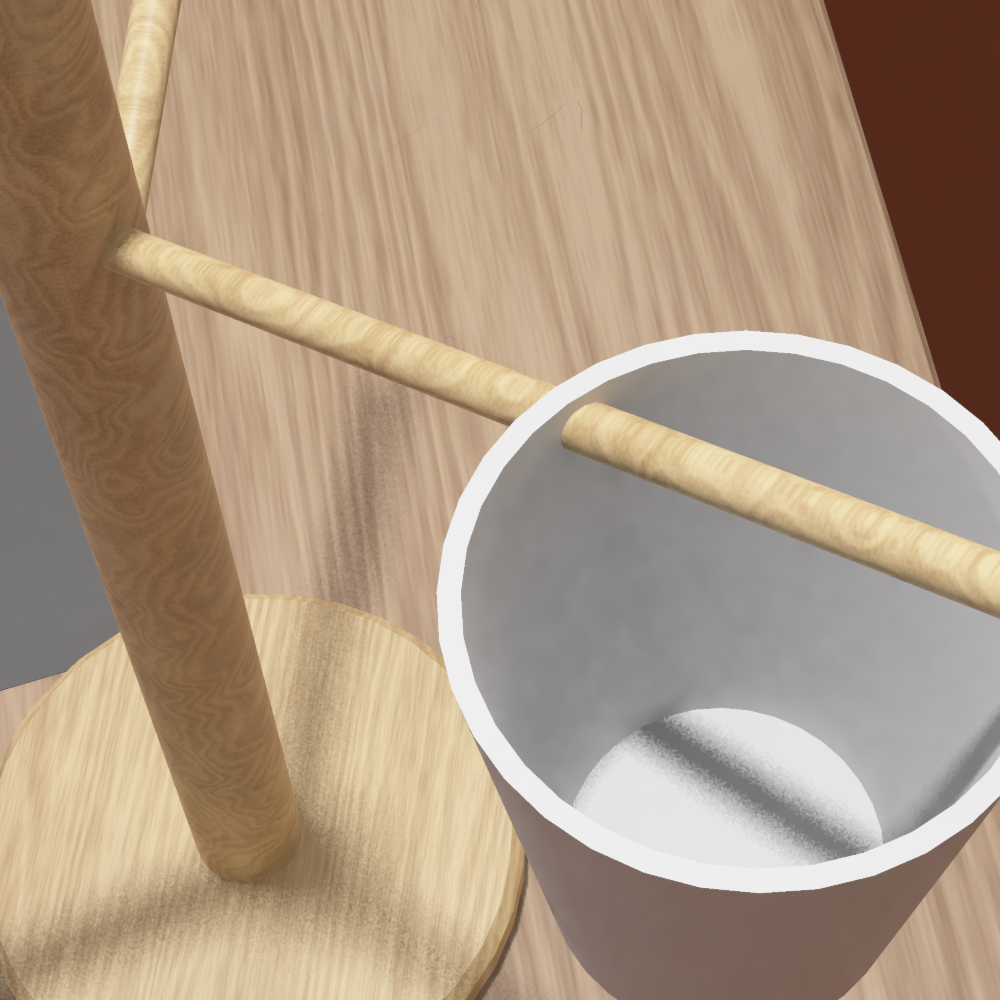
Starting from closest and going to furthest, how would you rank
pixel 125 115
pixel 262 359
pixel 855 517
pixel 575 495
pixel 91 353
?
pixel 855 517 → pixel 575 495 → pixel 91 353 → pixel 125 115 → pixel 262 359

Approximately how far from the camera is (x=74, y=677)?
25.17 inches

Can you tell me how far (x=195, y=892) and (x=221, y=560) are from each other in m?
0.15

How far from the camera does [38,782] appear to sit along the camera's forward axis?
62.6cm

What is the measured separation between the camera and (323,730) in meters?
0.63

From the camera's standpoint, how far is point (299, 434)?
68.9cm

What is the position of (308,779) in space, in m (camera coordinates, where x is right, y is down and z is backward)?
(-0.047, 0.068, -0.624)

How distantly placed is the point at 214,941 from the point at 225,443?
0.15 m

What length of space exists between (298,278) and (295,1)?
10.0 centimetres

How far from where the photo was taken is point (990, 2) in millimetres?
879

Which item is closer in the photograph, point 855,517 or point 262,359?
point 855,517

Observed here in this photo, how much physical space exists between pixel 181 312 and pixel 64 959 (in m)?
0.19

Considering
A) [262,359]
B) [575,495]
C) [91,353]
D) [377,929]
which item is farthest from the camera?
[262,359]

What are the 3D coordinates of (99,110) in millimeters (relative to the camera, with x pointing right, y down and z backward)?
(-58, -56, -369)

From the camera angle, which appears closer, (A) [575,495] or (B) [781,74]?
(A) [575,495]

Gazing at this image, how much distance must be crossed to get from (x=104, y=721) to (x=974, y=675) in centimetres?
33.2

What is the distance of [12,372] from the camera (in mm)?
701

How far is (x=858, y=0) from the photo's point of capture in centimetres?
107.7

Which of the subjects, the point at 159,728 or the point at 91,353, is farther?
the point at 159,728

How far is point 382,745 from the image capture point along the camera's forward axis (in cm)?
62.8

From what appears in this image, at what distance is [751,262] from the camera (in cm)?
71.2

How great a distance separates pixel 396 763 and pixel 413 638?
0.115ft

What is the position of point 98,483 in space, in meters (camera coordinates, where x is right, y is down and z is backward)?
(-0.070, -0.003, -0.447)
